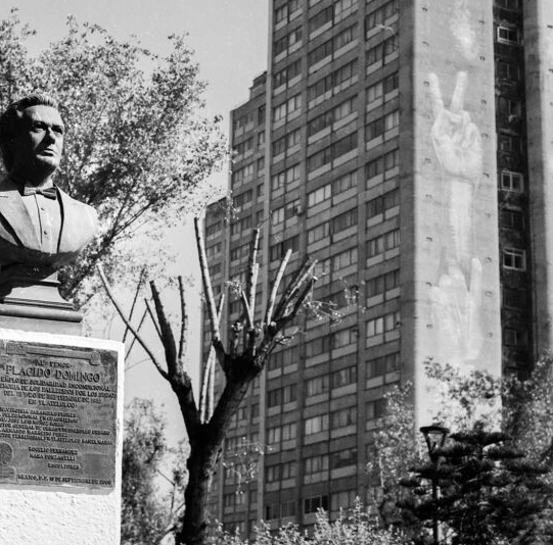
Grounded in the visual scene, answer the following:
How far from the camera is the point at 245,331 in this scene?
21.2 metres

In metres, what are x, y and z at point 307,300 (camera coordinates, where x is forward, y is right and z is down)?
(25.58, 0.55, 0.50)

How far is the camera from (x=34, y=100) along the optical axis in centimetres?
1210

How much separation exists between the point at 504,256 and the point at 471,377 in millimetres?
28443

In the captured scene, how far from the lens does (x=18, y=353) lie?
11136mm

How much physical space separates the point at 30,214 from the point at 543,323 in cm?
6853

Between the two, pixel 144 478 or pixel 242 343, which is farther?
pixel 144 478

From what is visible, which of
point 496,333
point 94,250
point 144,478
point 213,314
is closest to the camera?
point 213,314

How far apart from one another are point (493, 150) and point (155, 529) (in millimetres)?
44453

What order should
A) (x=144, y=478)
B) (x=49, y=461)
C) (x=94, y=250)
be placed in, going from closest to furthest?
(x=49, y=461), (x=94, y=250), (x=144, y=478)

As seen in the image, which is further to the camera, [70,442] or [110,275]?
[110,275]

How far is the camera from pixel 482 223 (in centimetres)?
7675

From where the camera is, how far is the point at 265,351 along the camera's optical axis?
21120 mm

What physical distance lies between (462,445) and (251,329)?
8.58 m

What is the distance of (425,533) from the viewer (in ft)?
117

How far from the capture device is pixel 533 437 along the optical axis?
39543mm

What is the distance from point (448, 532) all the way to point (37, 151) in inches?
1118

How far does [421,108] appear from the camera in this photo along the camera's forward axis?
76.5m

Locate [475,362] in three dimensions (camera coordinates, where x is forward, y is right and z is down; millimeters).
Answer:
(74178, 10368, 4686)

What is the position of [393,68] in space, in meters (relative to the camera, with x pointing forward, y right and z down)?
(78.31, 6.51, -11.37)

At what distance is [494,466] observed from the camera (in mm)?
28226

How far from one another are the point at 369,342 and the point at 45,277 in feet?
216

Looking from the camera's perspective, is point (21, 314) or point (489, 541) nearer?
point (21, 314)
